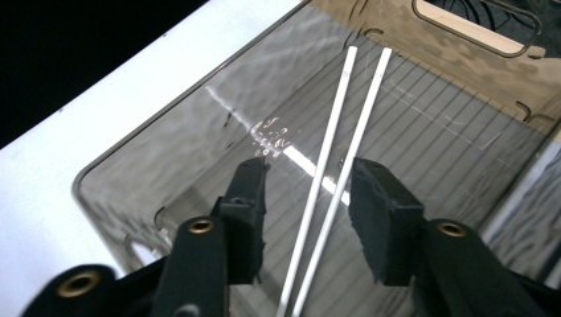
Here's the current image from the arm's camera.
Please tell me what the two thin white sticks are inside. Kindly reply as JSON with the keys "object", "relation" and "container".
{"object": "two thin white sticks", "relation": "in", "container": "translucent grey bin"}
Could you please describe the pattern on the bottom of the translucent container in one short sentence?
The bottom of the container has a pattern of parallel straight lines.
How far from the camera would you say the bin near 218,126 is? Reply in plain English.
20.3 centimeters, roughly.
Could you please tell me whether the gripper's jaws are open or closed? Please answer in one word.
Open
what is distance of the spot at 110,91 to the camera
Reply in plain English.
27.4 centimeters or so.
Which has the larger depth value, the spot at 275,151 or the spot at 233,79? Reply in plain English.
That's the spot at 275,151.
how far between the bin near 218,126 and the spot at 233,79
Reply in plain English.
Roughly 3.6 centimeters in a straight line.
